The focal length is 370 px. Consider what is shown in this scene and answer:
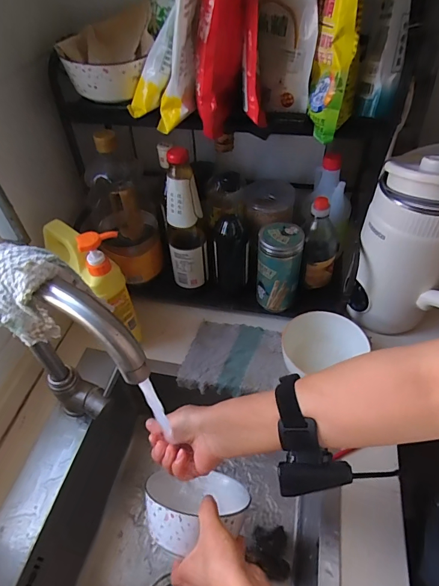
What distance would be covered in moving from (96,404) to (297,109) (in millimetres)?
513

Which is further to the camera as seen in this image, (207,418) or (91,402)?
(91,402)

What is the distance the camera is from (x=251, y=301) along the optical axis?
0.712m

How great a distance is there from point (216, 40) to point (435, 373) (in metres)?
0.425

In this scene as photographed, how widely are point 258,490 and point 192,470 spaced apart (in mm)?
298

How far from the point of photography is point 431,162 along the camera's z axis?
508 millimetres

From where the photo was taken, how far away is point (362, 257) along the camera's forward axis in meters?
0.611

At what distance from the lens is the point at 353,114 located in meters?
0.493

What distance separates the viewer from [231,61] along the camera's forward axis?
46.5cm

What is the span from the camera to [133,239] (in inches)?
25.61

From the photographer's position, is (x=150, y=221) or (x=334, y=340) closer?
(x=334, y=340)

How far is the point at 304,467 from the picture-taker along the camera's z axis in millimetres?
363

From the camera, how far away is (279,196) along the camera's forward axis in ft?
2.105

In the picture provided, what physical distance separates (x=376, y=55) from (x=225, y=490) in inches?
24.11

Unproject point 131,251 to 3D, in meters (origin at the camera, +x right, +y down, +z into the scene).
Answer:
(-0.158, -0.074, 0.669)

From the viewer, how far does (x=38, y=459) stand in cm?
57.6

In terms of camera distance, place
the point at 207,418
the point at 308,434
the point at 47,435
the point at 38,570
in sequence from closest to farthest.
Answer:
the point at 308,434 → the point at 207,418 → the point at 38,570 → the point at 47,435

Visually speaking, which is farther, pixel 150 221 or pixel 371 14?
pixel 150 221

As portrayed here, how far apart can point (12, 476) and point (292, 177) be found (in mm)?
700

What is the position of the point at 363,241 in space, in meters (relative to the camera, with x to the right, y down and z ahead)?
(0.231, -0.083, 0.599)

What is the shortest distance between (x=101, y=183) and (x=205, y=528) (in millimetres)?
490

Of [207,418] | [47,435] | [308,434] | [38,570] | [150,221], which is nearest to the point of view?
[308,434]

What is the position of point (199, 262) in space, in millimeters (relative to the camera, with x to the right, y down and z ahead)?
(-36, -55, 666)
